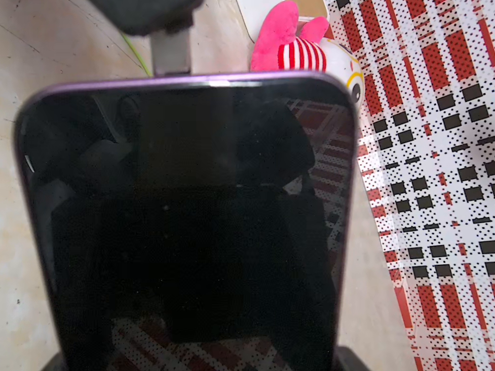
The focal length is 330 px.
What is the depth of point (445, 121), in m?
0.527
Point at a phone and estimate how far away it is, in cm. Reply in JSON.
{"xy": [187, 178], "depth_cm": 7.6}
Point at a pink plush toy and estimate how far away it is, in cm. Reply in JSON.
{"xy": [283, 53], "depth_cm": 37.6}
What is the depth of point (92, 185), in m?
0.076
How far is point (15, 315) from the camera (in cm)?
20.9
